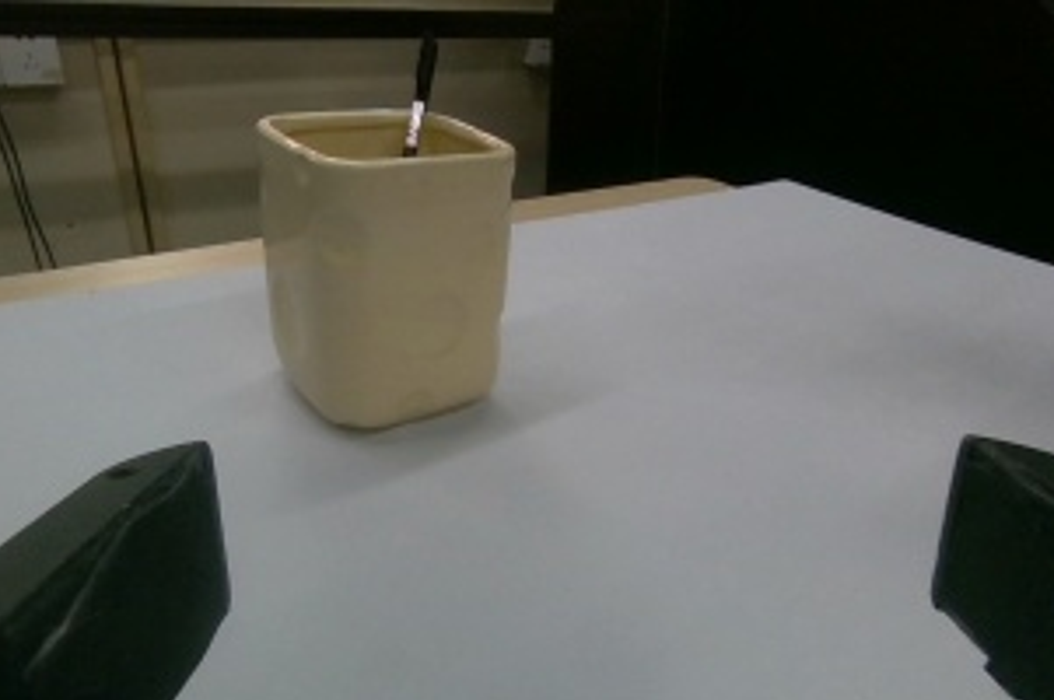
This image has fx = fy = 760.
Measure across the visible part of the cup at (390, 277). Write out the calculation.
True span: about 13.3 cm
Edges: (383, 109), (396, 421)
Apparent span = sqrt((396 - 383)^2 + (421 - 109)^2) = 312 px
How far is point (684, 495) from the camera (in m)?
0.291
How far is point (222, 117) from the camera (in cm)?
142.5
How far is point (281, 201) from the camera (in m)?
0.277
